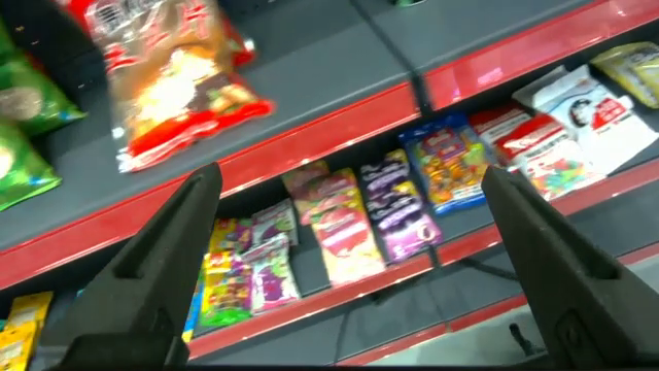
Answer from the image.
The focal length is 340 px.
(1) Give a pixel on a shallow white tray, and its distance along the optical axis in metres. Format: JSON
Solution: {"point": null, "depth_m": null}
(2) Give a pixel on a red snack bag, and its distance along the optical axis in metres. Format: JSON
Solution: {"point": [175, 72], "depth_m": 0.365}
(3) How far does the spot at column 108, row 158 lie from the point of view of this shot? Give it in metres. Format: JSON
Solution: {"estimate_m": 0.430}
